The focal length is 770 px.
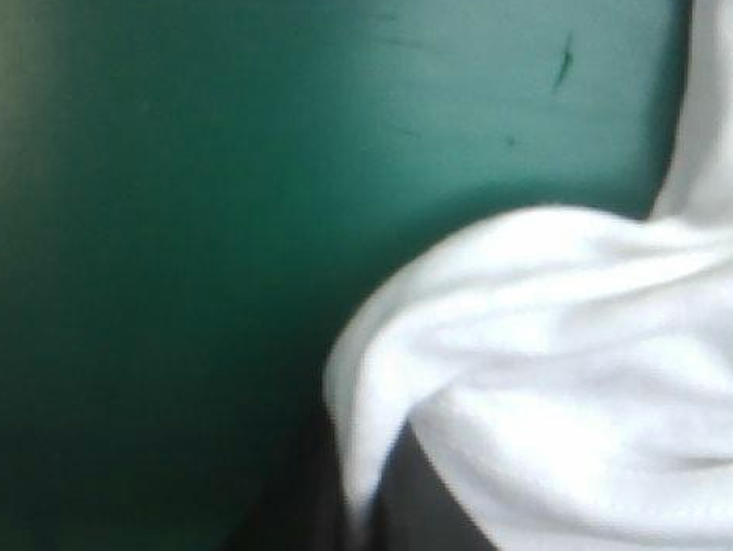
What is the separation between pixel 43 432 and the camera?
109mm

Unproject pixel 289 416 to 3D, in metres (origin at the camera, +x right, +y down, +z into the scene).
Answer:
(-0.011, 0.020, 0.111)

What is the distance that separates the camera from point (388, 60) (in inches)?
3.63

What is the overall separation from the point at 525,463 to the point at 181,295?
0.173 feet

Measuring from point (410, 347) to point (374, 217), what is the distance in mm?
18

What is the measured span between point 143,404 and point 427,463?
0.132ft

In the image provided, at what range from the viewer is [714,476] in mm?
115

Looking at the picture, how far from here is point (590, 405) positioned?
11.0 centimetres

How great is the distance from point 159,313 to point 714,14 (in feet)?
0.260

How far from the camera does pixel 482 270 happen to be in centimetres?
10.2

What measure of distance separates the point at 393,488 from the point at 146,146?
0.050 meters

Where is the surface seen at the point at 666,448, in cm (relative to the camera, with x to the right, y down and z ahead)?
(4.3, 2.5, 11.3)

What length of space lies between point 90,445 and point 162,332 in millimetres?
21

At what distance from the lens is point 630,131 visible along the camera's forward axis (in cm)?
10.0

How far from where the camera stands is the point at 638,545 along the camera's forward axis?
120mm

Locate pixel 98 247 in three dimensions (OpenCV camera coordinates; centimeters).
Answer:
(-3.4, -0.4, 9.8)

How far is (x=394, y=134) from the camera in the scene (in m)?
0.096

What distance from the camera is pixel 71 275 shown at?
0.099m
